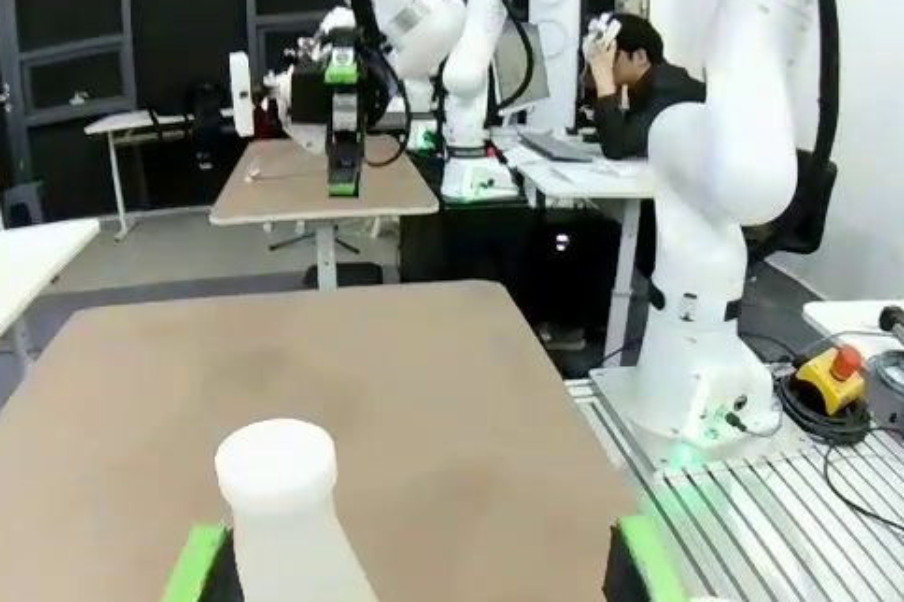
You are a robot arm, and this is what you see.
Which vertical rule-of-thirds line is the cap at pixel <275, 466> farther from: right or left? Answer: Right
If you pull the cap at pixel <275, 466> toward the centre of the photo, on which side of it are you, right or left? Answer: Right
